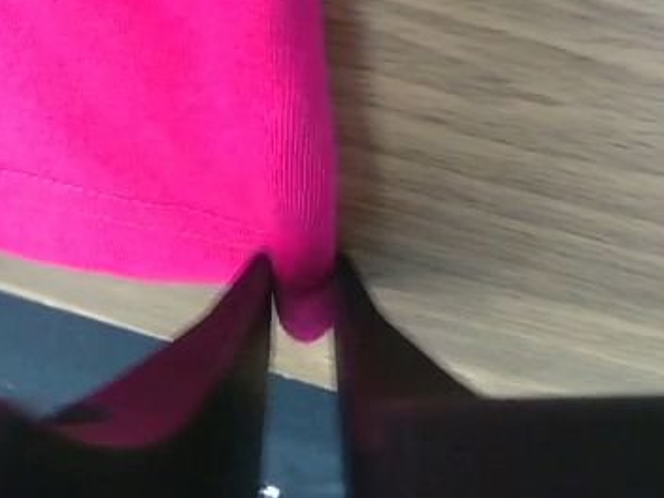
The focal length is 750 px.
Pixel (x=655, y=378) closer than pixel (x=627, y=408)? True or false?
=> False
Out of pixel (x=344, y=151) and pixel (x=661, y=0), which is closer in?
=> pixel (x=661, y=0)
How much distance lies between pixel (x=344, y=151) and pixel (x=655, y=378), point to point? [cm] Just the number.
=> 8.3
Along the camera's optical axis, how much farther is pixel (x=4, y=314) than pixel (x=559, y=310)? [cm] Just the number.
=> 7.1
